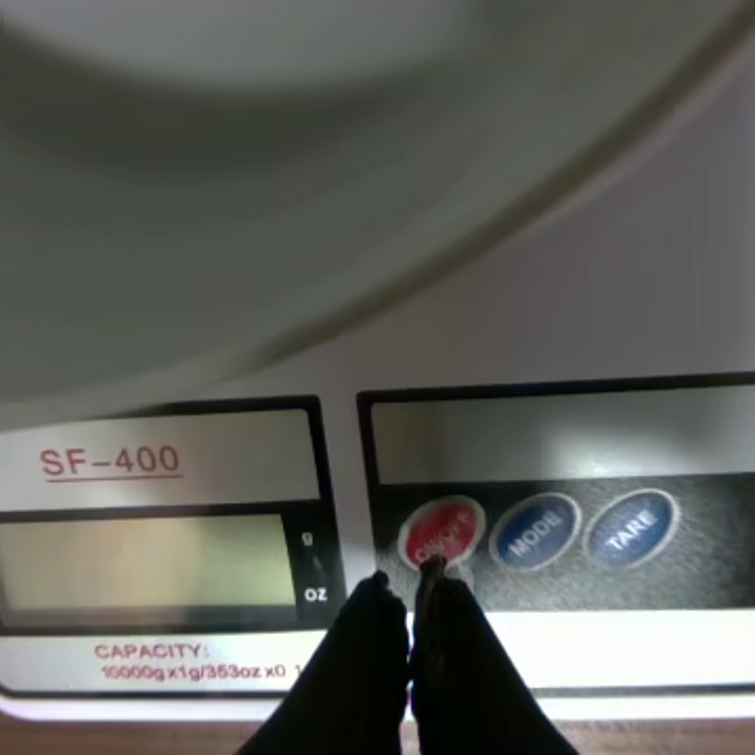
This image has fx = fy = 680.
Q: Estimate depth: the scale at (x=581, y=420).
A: Somewhere near 9.8 cm.
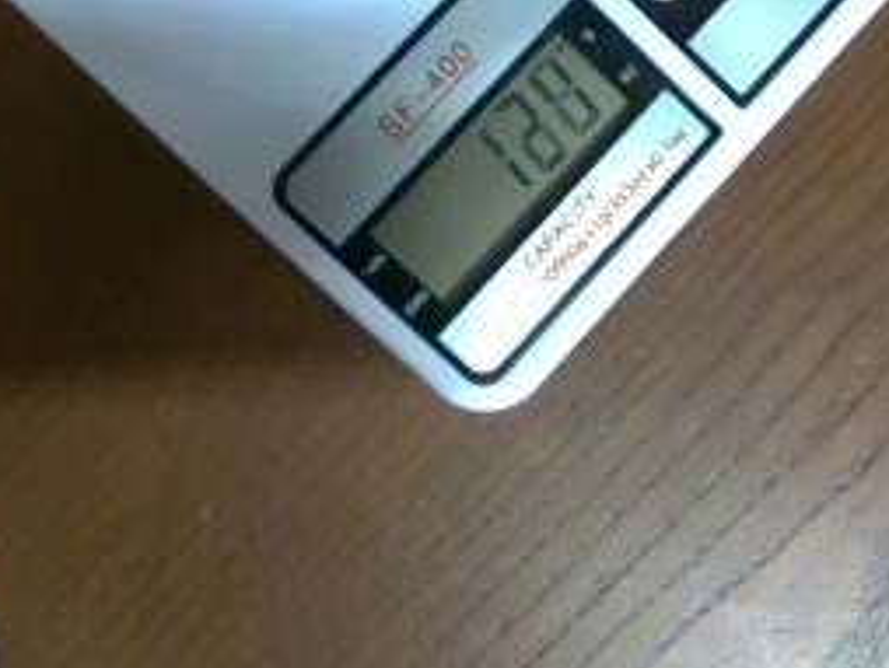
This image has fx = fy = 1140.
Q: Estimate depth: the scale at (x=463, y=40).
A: Somewhere near 21.2 cm.
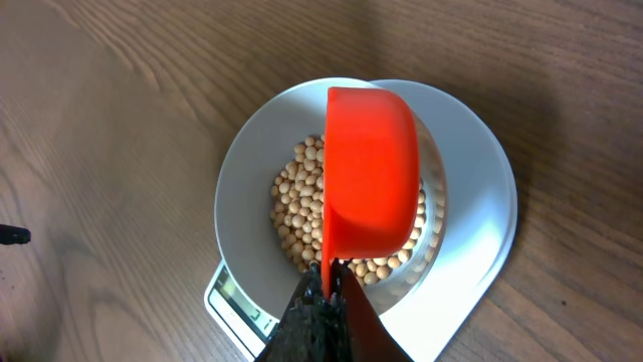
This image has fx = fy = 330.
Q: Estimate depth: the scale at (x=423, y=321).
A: Somewhere near 17.9 cm.
